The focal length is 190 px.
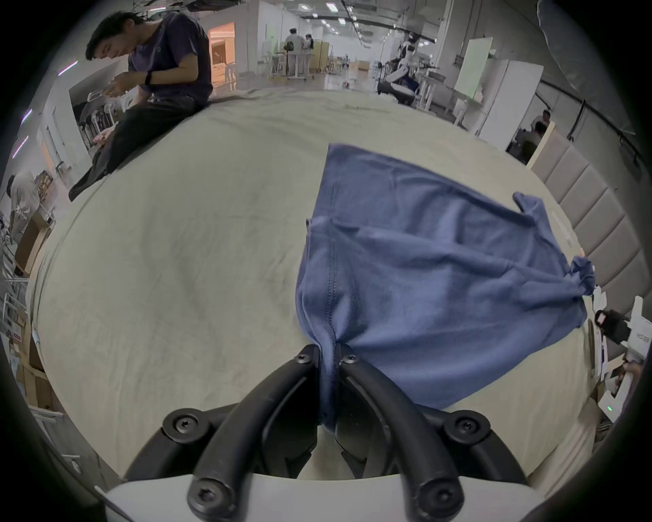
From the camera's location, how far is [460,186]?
0.26 m

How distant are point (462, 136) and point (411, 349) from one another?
2.629 feet

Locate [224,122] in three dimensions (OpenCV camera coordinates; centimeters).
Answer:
(-24.4, -33.4, 34.3)

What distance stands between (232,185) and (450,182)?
32.7 centimetres

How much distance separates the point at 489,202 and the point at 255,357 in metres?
0.40

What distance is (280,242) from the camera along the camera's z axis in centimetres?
17.2

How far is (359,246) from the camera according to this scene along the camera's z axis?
6.57 inches

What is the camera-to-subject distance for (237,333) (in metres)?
0.13

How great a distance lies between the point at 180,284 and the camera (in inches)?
5.48

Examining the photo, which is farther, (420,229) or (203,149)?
(203,149)

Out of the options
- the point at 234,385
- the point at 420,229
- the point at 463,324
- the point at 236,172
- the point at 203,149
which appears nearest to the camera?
the point at 234,385

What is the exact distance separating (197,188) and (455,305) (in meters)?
0.32

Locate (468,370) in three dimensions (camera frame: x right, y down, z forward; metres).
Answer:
(0.117, 0.089, 0.114)

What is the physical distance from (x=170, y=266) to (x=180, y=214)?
7.2cm

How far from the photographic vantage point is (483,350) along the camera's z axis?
0.408ft

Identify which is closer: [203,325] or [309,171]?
[203,325]

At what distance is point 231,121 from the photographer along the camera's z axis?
13.54 inches

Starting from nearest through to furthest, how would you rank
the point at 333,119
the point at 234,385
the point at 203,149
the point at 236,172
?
the point at 234,385 < the point at 236,172 < the point at 203,149 < the point at 333,119

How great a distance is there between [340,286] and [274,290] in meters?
0.05

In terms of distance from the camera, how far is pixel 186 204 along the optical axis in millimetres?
190

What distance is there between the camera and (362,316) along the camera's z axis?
0.434 ft

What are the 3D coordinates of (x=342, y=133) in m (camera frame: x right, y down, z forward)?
(0.031, -0.250, 0.323)

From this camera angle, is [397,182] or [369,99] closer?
[397,182]
